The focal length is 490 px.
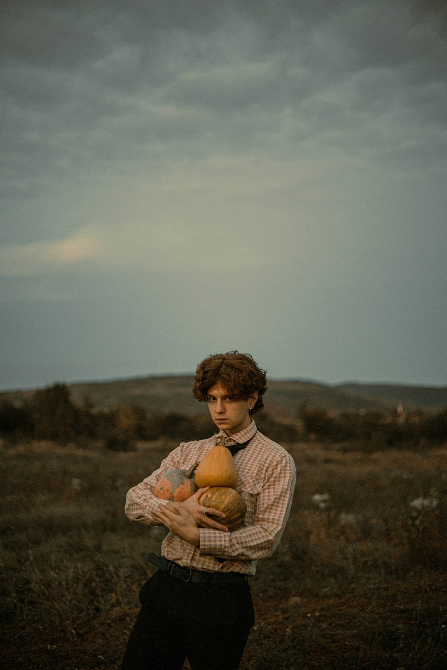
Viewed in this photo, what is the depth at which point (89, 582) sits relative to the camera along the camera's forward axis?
549 cm

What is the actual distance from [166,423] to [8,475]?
16.0 meters

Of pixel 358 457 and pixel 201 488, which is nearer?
pixel 201 488

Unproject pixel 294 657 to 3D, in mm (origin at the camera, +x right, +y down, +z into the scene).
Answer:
(604, 2734, 4184)

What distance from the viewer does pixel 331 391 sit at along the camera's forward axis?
59875 millimetres

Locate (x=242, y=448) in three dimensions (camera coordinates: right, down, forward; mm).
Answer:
(98, 598, 2600)

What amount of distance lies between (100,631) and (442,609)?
3311 mm

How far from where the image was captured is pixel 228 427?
2.62 meters

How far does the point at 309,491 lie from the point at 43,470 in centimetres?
620

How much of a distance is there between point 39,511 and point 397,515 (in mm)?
5718

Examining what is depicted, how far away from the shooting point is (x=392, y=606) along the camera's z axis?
16.5 feet

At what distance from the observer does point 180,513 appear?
2.24 m

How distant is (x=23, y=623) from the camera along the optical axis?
4.70m

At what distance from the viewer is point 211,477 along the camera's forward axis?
228 cm

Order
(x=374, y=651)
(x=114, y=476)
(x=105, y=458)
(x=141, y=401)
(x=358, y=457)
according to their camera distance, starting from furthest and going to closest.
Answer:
(x=141, y=401)
(x=358, y=457)
(x=105, y=458)
(x=114, y=476)
(x=374, y=651)

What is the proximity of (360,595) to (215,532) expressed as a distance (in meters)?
4.06

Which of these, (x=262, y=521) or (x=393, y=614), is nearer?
(x=262, y=521)

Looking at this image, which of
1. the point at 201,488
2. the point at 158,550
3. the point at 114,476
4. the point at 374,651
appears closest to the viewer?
the point at 201,488

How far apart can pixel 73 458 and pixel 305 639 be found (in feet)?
36.5

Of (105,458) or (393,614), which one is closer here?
(393,614)

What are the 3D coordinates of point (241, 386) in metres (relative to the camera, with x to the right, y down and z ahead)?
(0.09, 0.27, 2.58)

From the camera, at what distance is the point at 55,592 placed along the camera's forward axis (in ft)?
16.6

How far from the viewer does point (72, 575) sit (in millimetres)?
5395
